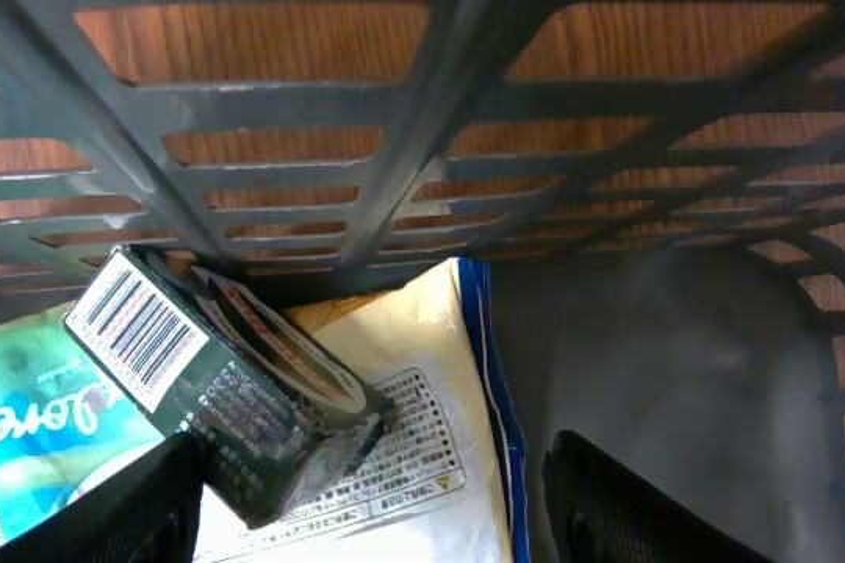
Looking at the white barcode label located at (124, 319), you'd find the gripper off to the right in this shot.
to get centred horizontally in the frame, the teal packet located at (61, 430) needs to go right.
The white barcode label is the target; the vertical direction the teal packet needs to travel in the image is up.
